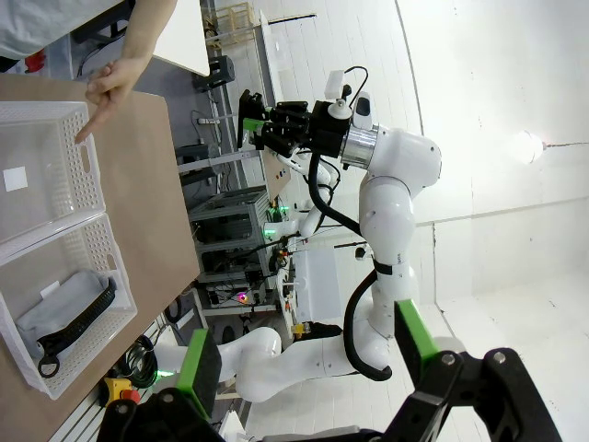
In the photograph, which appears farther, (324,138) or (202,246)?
(202,246)

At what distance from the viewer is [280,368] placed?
79.8 cm

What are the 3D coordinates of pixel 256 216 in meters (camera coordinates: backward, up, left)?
(-2.491, 0.070, 0.290)

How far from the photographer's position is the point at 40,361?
34.9 cm

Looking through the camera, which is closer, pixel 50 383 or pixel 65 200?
pixel 50 383

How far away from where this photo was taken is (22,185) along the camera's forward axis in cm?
41.8

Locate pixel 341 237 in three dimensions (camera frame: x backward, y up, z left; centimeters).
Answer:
(-424.1, -13.9, -59.7)

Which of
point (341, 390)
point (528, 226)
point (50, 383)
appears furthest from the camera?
point (528, 226)

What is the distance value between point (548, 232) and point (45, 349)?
5.44 meters

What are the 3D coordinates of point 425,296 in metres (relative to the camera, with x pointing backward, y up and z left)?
(-4.487, -1.001, -1.873)

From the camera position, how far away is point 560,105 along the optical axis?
343.0cm

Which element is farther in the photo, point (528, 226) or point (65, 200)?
point (528, 226)

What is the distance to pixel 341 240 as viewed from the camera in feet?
13.95

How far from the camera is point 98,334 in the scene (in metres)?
0.52

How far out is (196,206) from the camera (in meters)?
3.06

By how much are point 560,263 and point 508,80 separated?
2.86m

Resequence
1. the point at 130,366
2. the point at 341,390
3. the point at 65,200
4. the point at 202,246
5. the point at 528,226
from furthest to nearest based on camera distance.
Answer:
1. the point at 528,226
2. the point at 341,390
3. the point at 202,246
4. the point at 130,366
5. the point at 65,200

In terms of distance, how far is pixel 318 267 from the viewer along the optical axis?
2.64 metres

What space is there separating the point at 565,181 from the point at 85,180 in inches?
211.98

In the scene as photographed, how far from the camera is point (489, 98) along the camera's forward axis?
3.66 metres

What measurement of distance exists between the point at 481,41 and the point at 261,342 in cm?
457.2

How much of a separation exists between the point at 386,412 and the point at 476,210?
2.85 meters

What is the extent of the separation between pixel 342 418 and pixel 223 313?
5.052 feet
